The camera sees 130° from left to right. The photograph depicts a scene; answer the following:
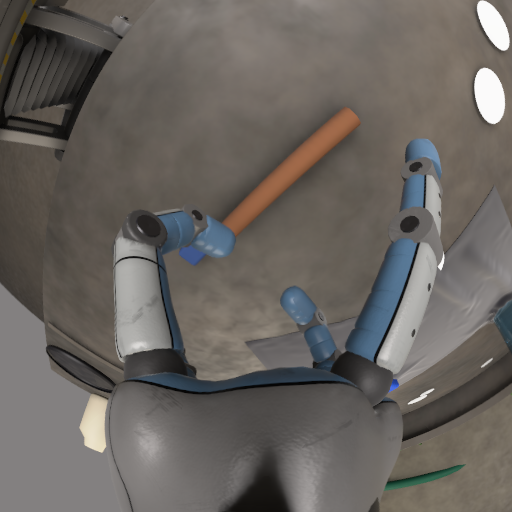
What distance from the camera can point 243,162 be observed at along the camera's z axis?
18.7 centimetres

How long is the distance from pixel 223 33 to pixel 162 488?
23.9 centimetres

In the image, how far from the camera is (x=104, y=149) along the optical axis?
17.4 centimetres

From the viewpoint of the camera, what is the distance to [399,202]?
0.20 meters

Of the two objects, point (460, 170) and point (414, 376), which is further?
point (414, 376)

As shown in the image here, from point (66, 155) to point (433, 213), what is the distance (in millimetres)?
310

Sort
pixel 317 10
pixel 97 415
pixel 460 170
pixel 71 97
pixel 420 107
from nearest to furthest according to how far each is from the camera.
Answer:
pixel 317 10
pixel 420 107
pixel 460 170
pixel 71 97
pixel 97 415

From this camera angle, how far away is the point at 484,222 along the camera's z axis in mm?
197

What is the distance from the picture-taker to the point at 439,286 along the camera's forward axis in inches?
9.92

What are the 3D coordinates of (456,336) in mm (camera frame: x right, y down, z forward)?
(487, 195, 367)

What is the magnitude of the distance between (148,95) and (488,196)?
1.335ft

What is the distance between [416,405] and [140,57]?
1503mm

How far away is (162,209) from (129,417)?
0.22m

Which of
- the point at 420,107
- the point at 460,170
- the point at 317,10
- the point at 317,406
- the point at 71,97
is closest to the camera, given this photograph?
the point at 317,406

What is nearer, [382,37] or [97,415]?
[382,37]

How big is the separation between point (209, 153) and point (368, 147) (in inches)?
5.67

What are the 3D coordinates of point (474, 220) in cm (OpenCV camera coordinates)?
(29.3, -4.8, 19.7)

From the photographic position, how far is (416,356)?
40.3 cm

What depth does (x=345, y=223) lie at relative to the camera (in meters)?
0.22

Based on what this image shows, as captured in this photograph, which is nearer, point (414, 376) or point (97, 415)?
point (414, 376)

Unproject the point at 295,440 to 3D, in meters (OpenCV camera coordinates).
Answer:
(0.005, 0.025, 0.023)

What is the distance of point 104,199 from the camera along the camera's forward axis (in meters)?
0.21

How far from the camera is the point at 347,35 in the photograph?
0.362 feet
